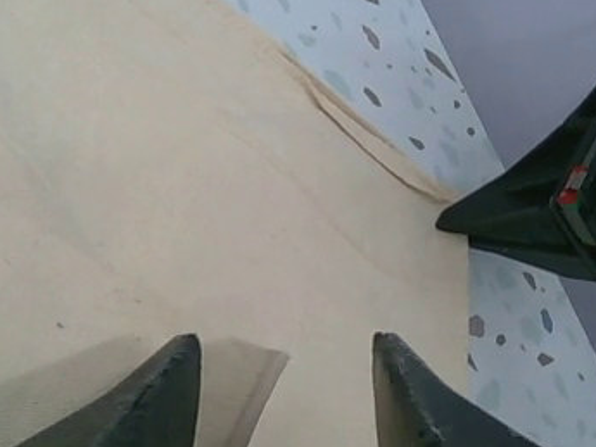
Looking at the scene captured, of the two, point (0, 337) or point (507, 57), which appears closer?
point (0, 337)

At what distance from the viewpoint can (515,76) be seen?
0.47 meters

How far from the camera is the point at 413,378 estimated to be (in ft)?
0.38

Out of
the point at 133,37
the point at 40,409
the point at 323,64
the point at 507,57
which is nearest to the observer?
the point at 40,409

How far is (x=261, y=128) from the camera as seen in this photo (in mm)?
295

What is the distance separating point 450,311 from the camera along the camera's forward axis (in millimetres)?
331

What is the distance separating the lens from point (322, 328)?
26.7 cm

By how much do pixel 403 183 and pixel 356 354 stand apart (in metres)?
0.11

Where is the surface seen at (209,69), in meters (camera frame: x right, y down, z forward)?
(-0.037, -0.065, 0.289)

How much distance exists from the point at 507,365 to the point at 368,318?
10.5cm

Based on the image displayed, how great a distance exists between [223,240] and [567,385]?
0.797 ft

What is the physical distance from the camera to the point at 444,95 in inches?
17.15

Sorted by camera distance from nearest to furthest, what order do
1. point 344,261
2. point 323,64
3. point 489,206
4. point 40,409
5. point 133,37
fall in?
point 40,409
point 133,37
point 344,261
point 489,206
point 323,64

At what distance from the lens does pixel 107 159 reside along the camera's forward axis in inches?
9.23

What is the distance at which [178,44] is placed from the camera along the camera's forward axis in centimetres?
28.2

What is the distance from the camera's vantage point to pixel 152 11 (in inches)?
11.06

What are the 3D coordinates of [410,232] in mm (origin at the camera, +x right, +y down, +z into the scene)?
(57, 4, 338)

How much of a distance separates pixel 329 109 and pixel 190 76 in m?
0.08

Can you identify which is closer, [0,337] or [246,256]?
[0,337]

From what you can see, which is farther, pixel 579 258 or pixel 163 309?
pixel 579 258

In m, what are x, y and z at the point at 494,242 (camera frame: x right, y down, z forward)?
(0.100, 0.010, 0.338)

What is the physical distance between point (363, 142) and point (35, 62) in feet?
0.55

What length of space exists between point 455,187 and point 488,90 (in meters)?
0.12
